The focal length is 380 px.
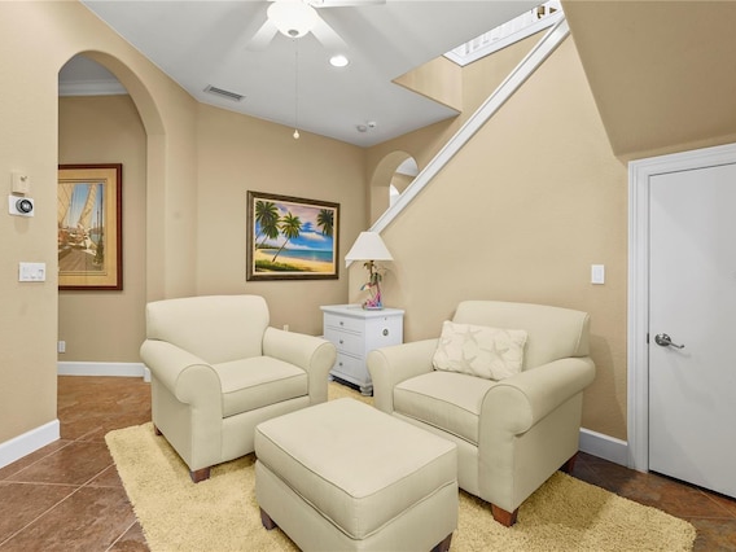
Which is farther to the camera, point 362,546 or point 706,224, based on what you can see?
point 706,224

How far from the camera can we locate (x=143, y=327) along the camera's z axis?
3883 mm

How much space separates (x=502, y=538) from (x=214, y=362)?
2.03 m

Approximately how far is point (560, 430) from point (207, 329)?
2.31 metres

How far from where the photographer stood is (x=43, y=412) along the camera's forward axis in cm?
243

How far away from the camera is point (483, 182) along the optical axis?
2.96m

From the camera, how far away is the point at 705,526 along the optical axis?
1.74 meters

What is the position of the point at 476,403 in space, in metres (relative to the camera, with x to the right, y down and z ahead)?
(0.54, 0.63, 1.89)

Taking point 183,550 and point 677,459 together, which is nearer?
point 183,550

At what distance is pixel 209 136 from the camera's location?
4.14m

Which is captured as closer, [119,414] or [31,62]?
[31,62]

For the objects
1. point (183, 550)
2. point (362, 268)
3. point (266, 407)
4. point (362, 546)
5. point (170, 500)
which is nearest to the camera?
point (362, 546)

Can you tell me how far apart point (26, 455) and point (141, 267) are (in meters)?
1.99

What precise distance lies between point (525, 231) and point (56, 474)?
128 inches

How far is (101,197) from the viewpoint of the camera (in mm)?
3845

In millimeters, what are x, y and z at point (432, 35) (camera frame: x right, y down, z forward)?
(503, -1885, 2980)

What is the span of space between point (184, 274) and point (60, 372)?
65.1 inches

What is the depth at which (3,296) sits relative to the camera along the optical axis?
2.17m

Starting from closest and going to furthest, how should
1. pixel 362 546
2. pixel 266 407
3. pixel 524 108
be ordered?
1. pixel 362 546
2. pixel 266 407
3. pixel 524 108

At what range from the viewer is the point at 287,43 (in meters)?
3.02

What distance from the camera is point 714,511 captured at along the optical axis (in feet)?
6.08

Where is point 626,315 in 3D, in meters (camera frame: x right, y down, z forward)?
(1.55, 0.24, 2.29)

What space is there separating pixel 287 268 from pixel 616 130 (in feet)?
12.0
